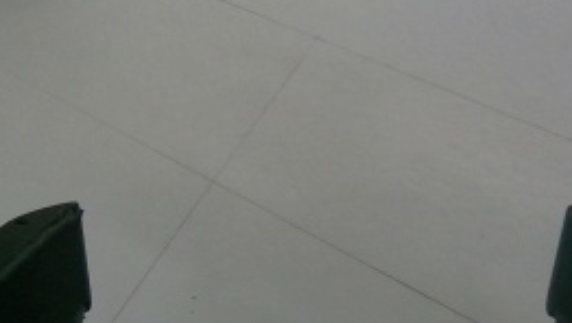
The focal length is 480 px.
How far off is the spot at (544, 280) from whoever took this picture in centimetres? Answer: 17.9
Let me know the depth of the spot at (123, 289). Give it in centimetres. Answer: 18.5
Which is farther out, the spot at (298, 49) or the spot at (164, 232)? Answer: spot at (298, 49)
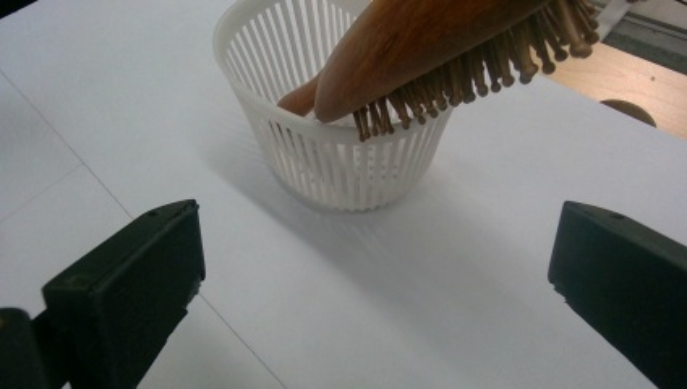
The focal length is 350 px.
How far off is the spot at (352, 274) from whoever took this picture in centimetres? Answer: 21.8
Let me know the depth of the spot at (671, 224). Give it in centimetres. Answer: 22.4
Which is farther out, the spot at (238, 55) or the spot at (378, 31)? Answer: spot at (238, 55)
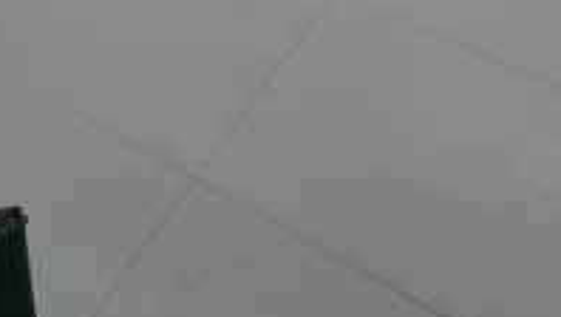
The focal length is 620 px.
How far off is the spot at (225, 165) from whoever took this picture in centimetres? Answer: 20.8
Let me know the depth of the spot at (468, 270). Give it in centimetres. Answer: 18.7
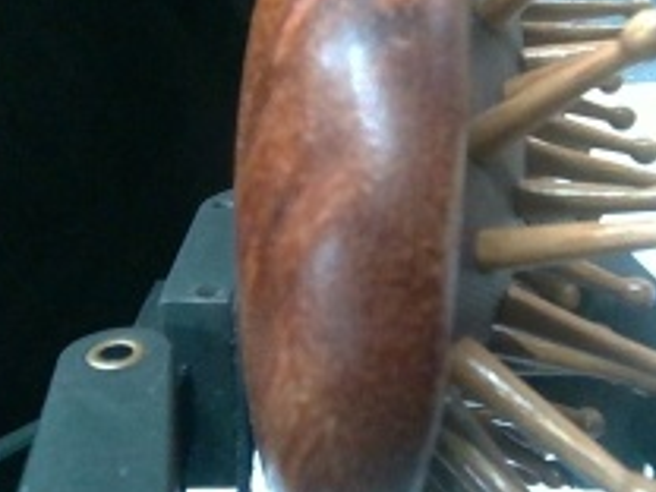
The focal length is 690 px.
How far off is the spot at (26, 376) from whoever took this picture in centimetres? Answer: 127.7
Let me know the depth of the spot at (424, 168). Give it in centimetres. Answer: 5.6
